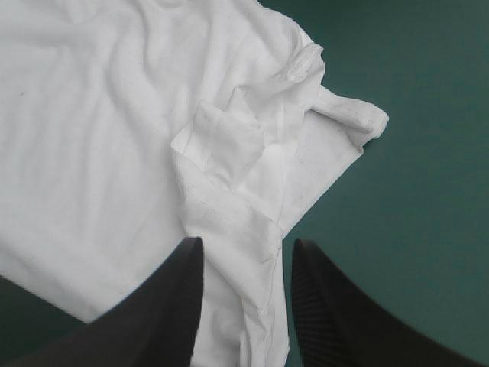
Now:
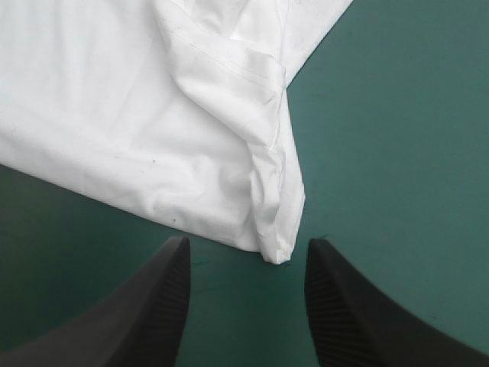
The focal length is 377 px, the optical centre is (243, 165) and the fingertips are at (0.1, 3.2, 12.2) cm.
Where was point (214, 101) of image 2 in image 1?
[216, 253]
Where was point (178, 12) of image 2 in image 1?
[195, 172]
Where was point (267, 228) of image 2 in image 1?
out of view
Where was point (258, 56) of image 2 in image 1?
[260, 217]
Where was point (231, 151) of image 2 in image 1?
[226, 298]
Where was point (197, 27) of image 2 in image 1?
[209, 182]
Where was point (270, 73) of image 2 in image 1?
[269, 237]
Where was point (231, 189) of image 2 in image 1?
[222, 337]
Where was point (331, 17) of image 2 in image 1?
[329, 180]
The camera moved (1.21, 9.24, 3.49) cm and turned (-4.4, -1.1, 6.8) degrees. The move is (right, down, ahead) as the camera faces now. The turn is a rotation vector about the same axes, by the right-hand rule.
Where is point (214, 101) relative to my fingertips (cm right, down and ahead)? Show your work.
In image 1: (216, 253)
Lens distortion: small
With the camera's turn undone = (216, 253) rotated by (4.4, 1.1, -6.8) degrees = (232, 225)
Shift in y = 225 - 101 = 124 px
Pixels from centre = 225 - 165 = 60 px
Depth = (focal length * move down - pixels from centre * move ahead) / shift = (377 * 9.24 - 60 * 3.49) / 124 = (3483.48 - 209.4) / 124 = 3274.08 / 124 = 26.4 cm
Right of the camera = (x - centre x) * depth / focal length = (214 - 243) * 26.4 / 377 = -2.0 cm
Down from the camera = (y - centre y) * depth / focal length = (101 - 165) * 26.4 / 377 = -4.5 cm
From the fingertips = (right, down, depth) - fingertips = (-2.0, -4.5, 26.4) - (0.1, 3.2, 12.2) = (-2.1, -7.7, 14.2) cm
Between the fingers? no
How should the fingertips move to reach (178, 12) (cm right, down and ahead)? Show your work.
In image 1: (195, 172)
Lens distortion: small
With the camera's turn undone = (195, 172) rotated by (4.4, 1.1, -6.8) degrees = (202, 148)
Shift in y = 148 - 12 = 136 px
Pixels from centre = 148 - 165 = -17 px
Depth = (focal length * move down - pixels from centre * move ahead) / shift = (377 * 9.24 - (-17) * 3.49) / 136 = (3483.48 - (-59.33)) / 136 = 3542.81 / 136 = 26.1 cm
Right of the camera = (x - centre x) * depth / focal length = (178 - 243) * 26.1 / 377 = -4.5 cm
Down from the camera = (y - centre y) * depth / focal length = (12 - 165) * 26.1 / 377 = -10.6 cm
From the fingertips = (right, down, depth) - fingertips = (-4.5, -10.6, 26.1) - (0.1, 3.2, 12.2) = (-4.6, -13.8, 13.9) cm
Between the fingers? no
